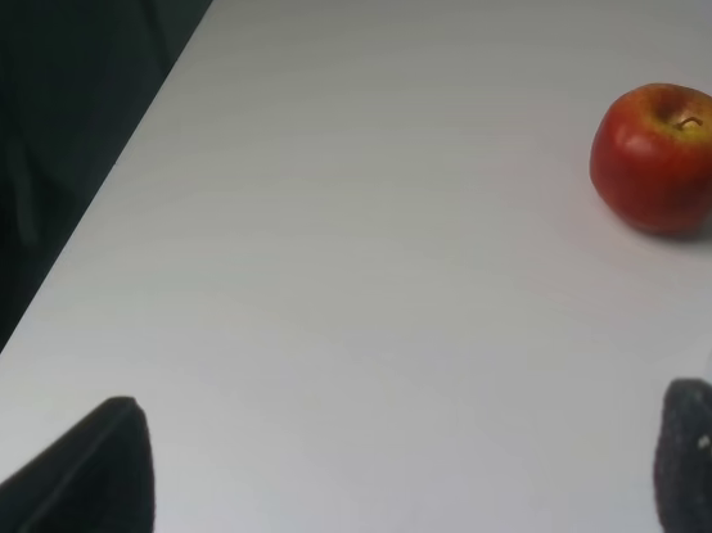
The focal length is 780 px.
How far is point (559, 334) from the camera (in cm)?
42.4
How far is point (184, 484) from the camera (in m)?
0.37
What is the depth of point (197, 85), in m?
0.55
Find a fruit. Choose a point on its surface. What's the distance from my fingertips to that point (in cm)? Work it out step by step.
Where the fingertips would meet: at (390, 419), depth ≈ 12.4 cm
Fruit: at (666, 150), depth ≈ 41.5 cm
Ahead = object depth - fingertip depth = 41.5 - 12.4 = 29.1 cm
Right of the fingertips ≈ 15.4 cm
Down from the fingertips ≈ -7.2 cm
Distance = sqrt(ahead^2 + right^2 + down^2) = sqrt(29.1^2 + 15.4^2 + (-7.2)^2) = 33.7 cm
